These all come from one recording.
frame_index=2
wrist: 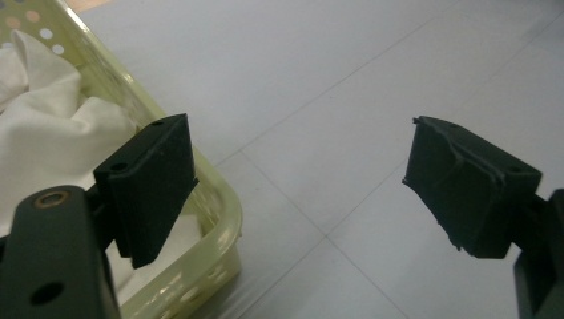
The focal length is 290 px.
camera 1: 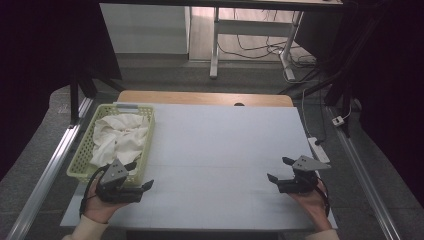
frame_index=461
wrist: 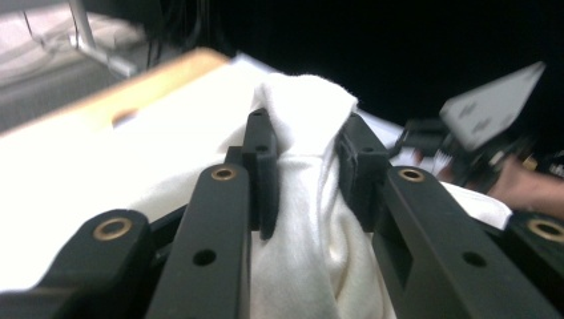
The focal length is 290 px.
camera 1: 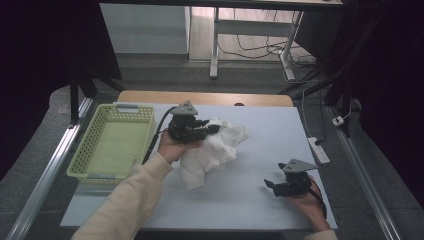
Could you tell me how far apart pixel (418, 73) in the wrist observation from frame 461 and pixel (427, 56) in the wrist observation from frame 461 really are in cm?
6.3
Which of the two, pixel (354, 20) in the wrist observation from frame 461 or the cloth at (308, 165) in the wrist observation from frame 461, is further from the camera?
pixel (354, 20) in the wrist observation from frame 461
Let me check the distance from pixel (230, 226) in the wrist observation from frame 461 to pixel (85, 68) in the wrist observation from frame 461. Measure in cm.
195.4
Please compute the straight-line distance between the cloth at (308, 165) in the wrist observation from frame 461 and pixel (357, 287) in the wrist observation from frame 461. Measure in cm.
3.9
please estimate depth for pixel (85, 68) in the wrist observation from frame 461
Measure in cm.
159.9
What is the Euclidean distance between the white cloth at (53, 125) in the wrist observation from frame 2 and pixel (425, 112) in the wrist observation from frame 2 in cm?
27.1
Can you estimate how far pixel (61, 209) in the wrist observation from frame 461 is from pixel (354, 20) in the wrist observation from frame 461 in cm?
109.7
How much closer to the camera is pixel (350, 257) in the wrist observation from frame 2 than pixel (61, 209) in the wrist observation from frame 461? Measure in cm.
11.2
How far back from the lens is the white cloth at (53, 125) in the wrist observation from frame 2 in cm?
18.0
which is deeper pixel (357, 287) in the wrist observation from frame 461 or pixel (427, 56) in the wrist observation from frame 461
pixel (427, 56) in the wrist observation from frame 461
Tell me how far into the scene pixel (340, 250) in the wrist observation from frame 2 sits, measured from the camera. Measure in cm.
17.8
